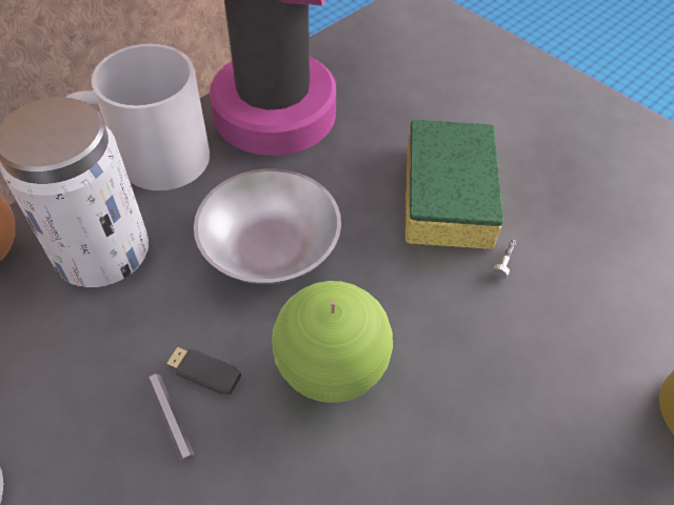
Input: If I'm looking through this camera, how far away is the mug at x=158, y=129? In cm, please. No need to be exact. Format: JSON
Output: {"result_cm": 50}
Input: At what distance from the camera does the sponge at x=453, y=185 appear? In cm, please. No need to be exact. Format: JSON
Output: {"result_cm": 52}
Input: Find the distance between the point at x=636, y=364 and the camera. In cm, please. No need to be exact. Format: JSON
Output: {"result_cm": 47}
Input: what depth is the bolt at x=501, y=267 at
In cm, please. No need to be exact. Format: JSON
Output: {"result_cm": 50}
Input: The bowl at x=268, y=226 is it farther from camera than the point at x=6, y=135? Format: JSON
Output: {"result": true}
